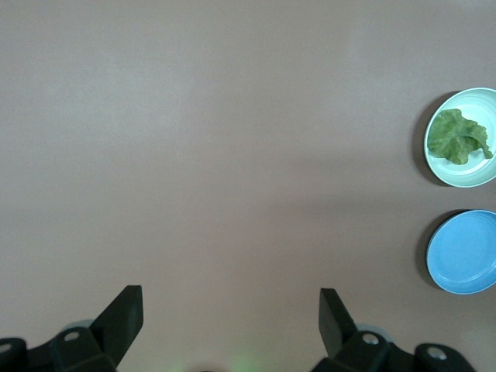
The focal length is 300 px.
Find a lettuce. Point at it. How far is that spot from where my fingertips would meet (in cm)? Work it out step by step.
Where the fingertips would meet: pixel (231, 302), depth ≈ 16.4 cm
Lettuce: pixel (455, 136), depth ≈ 59.5 cm
Ahead = object depth − fingertip depth = 59.5 − 16.4 = 43.1 cm
Right of the fingertips ≈ 42.0 cm
Down from the fingertips ≈ -16.9 cm
Straight-line distance = √(ahead² + right² + down²) = √(43.1² + 42.0² + (-16.9)²) = 62.5 cm
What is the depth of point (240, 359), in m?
0.697
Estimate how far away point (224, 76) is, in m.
0.571
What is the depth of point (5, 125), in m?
0.565
